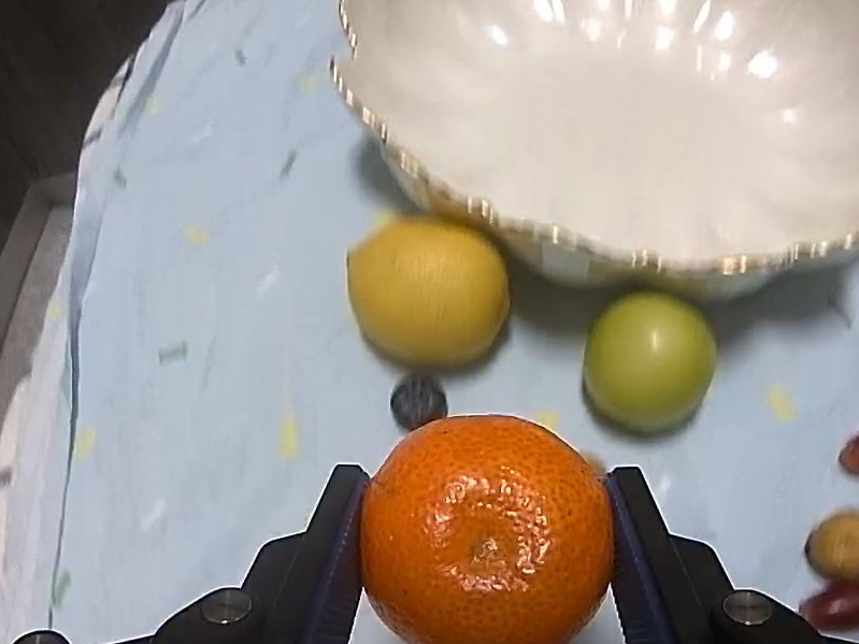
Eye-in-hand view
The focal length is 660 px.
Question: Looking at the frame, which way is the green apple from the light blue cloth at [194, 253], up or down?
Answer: down

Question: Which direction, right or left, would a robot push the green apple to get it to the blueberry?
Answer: left

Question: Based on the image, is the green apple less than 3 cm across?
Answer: no

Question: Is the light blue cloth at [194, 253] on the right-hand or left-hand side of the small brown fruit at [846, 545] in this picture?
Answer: left

